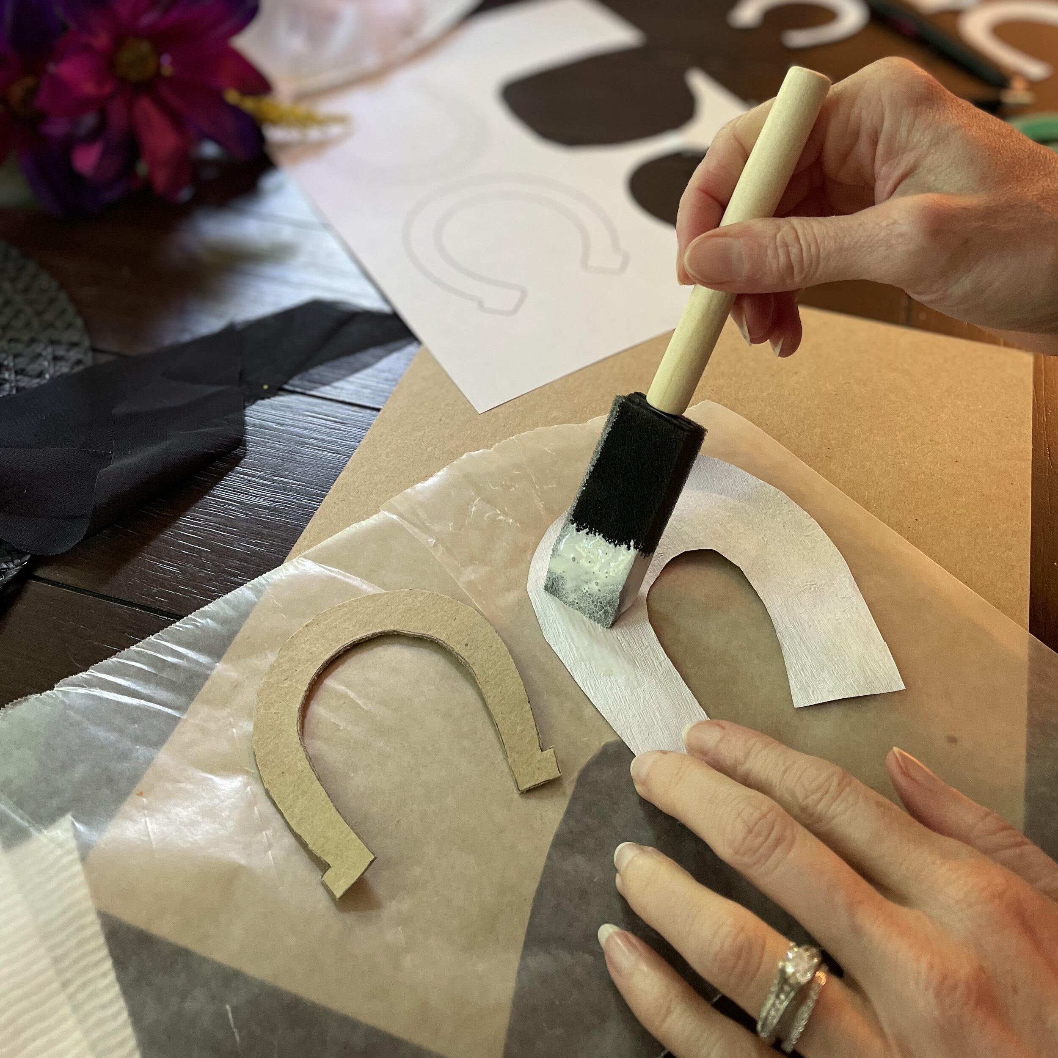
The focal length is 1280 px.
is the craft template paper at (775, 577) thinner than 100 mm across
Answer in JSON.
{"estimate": true}
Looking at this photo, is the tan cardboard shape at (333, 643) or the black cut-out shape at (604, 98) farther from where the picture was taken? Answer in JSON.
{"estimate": "black cut-out shape"}
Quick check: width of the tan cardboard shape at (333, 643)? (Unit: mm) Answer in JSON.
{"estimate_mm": 67}
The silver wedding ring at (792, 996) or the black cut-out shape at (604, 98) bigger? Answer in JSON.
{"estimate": "black cut-out shape"}
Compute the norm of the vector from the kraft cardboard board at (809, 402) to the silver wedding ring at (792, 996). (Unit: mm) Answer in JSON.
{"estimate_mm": 184}
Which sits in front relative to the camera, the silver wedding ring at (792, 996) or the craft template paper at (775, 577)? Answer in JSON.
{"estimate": "silver wedding ring"}
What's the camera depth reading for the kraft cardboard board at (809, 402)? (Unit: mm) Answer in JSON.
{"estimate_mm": 386}
